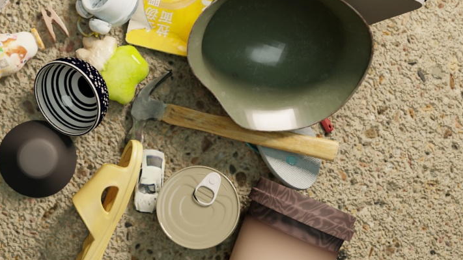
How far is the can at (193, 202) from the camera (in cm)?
94.4
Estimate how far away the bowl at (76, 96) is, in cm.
91.9
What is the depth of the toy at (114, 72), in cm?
94.9
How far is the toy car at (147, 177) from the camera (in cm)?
97.1
